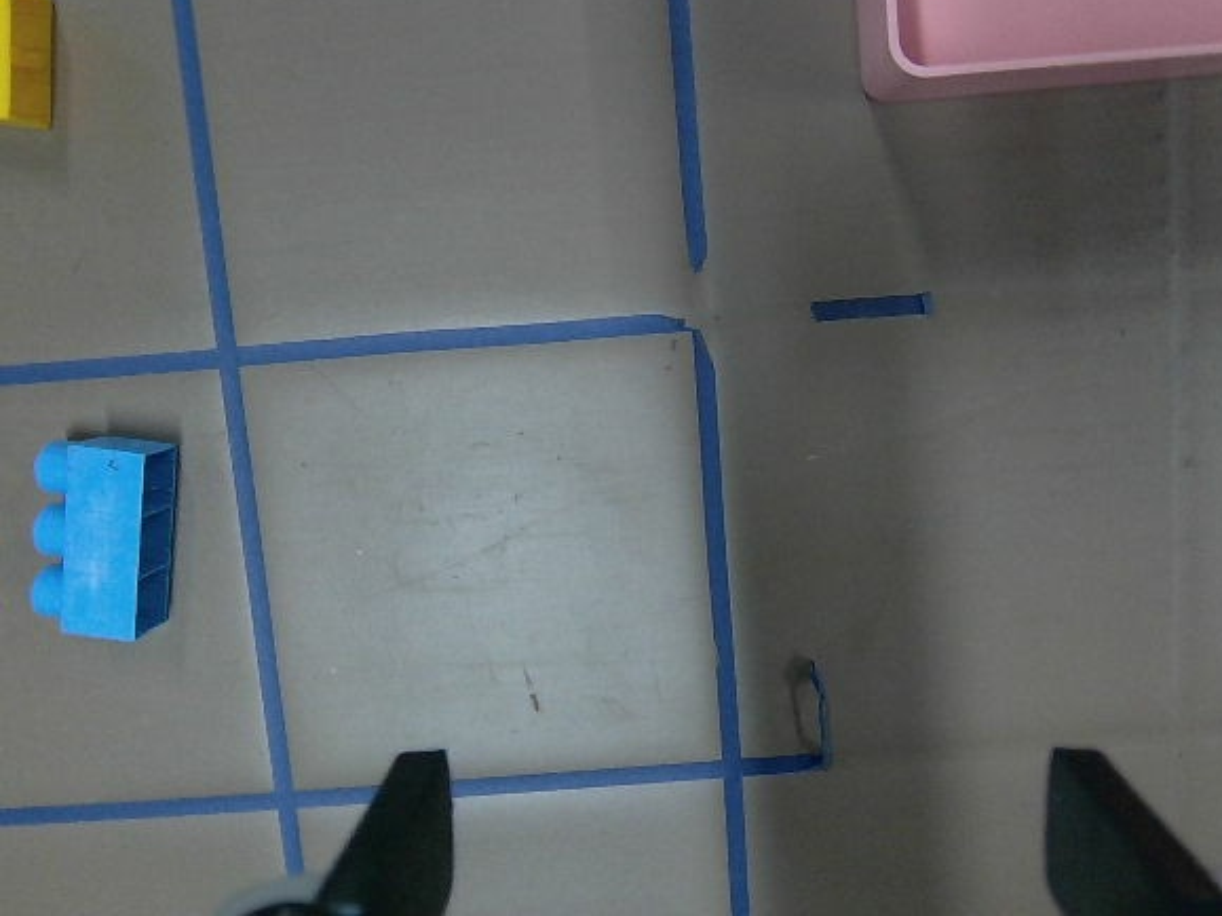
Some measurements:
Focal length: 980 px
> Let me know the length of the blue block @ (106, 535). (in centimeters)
Around 10.0 centimeters, longest side.
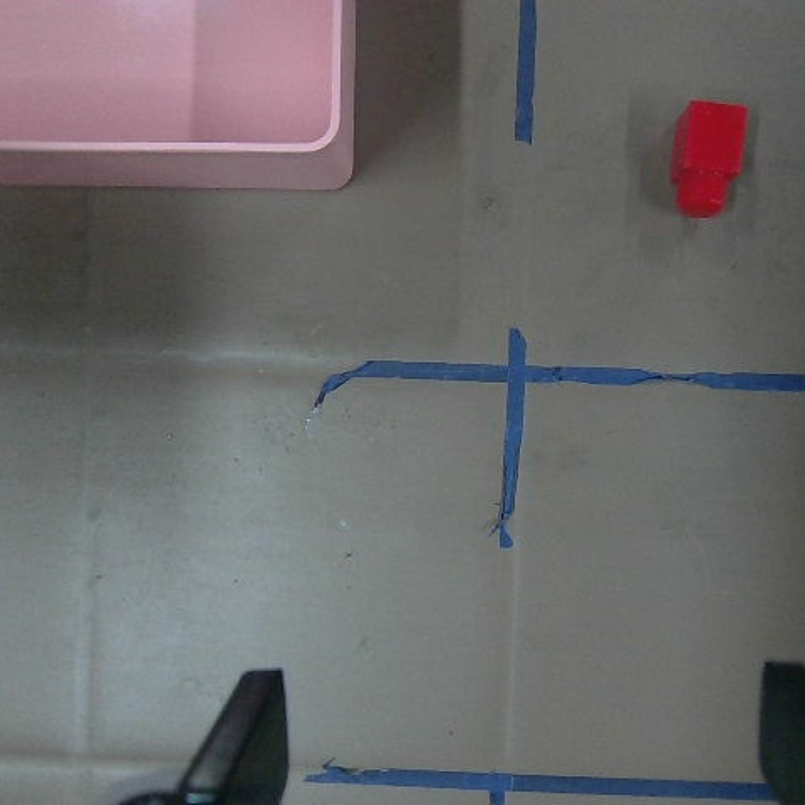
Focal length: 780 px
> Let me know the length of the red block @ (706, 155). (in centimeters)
Around 6.1 centimeters, longest side.
